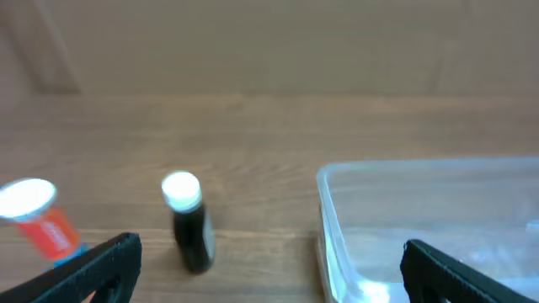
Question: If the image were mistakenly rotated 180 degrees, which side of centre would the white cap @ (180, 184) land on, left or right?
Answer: right

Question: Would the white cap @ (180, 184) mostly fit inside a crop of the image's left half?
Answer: yes

